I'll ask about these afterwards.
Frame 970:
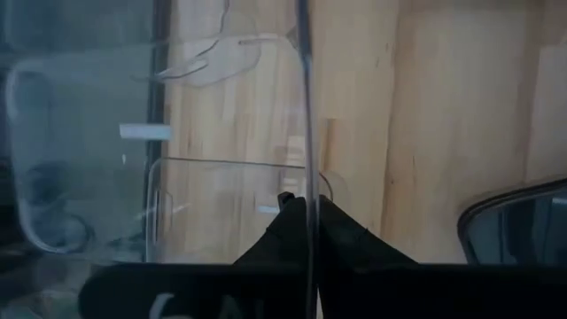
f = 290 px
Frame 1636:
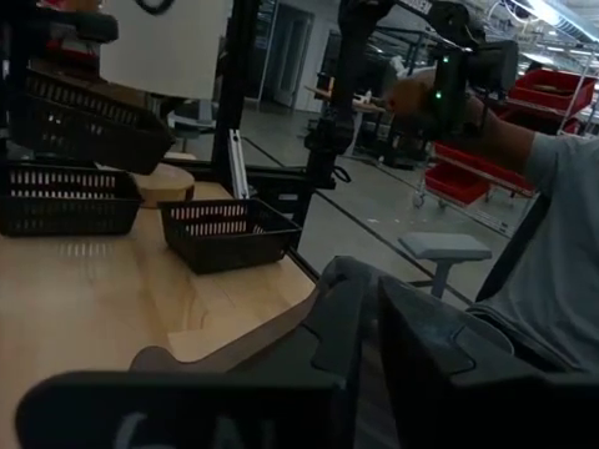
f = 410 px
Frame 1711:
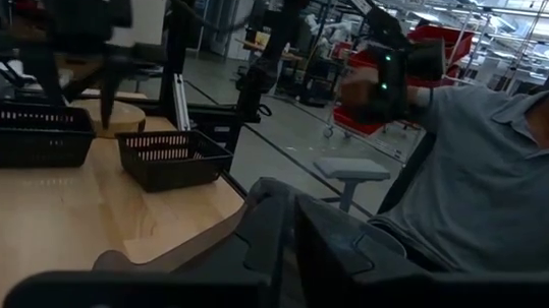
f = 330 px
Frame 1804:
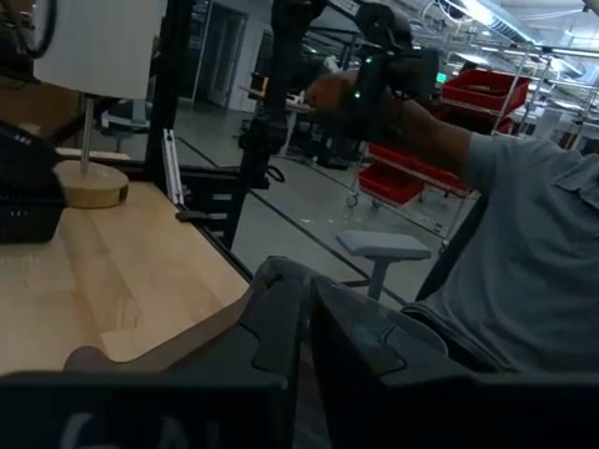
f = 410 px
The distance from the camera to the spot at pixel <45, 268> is 427 millimetres.
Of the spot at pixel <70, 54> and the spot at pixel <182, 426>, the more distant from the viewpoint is the spot at pixel <70, 54>.
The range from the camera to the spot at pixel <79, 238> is 509 millimetres.
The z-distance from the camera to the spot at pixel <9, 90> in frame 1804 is 2247 millimetres.
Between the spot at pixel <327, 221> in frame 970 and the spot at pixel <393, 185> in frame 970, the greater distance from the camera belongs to the spot at pixel <393, 185> in frame 970.
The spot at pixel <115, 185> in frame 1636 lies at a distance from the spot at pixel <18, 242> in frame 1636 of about 150 millimetres.
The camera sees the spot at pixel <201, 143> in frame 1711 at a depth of 604 millimetres.
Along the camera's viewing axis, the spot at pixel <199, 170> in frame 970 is 473 millimetres out.
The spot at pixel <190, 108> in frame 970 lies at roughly 461 millimetres from the camera.
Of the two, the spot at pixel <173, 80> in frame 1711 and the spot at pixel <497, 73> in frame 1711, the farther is the spot at pixel <497, 73> in frame 1711.
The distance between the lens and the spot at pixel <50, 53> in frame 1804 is 522 millimetres.
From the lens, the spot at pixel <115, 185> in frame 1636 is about 594 millimetres away.
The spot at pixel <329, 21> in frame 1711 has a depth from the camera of 4080 millimetres.
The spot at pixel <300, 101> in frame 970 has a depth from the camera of 406 millimetres.
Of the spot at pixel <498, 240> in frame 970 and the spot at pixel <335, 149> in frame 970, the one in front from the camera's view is the spot at pixel <498, 240> in frame 970.
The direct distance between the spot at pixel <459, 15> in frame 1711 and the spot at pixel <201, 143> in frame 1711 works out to 5100 millimetres.
